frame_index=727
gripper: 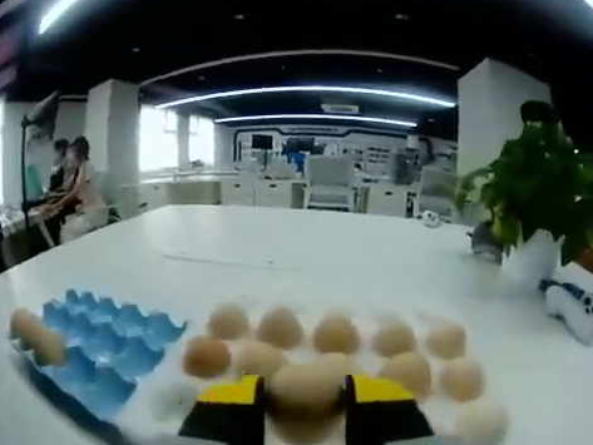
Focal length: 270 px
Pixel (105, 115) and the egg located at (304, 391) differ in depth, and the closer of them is the egg located at (304, 391).
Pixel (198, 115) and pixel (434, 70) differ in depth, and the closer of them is pixel (434, 70).
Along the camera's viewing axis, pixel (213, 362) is 0.17 m out.
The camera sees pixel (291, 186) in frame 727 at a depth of 2.64 m.
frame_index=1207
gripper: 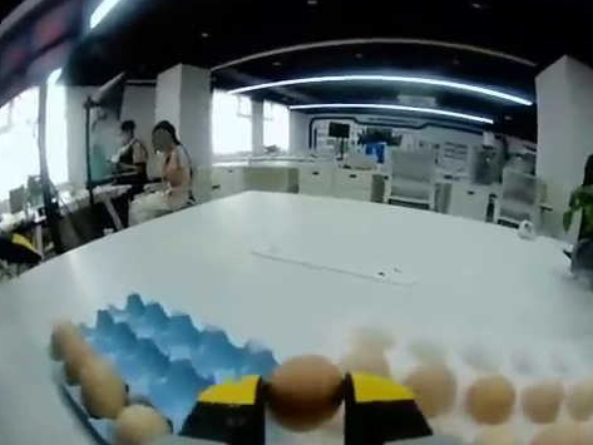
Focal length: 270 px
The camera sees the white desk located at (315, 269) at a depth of 0.41 m.
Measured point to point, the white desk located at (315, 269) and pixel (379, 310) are 0.14 m apart.
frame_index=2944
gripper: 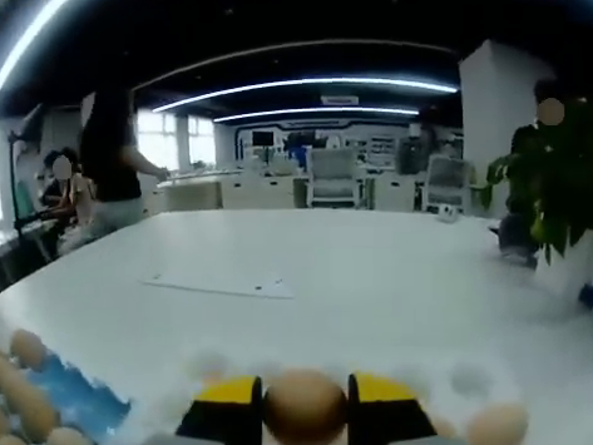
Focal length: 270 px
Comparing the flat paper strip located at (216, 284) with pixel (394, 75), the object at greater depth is pixel (394, 75).
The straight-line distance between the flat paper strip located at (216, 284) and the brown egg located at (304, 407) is 0.33 m.
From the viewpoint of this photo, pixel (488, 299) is 0.29 m away.
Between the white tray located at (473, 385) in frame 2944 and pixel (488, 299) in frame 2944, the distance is 0.18 m.
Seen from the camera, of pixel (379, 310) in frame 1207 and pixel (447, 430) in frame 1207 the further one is pixel (379, 310) in frame 1207.
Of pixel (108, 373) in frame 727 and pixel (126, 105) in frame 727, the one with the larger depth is pixel (126, 105) in frame 727.
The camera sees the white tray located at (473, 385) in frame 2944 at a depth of 0.16 m.
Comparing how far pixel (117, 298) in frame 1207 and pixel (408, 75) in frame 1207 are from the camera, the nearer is pixel (117, 298) in frame 1207.
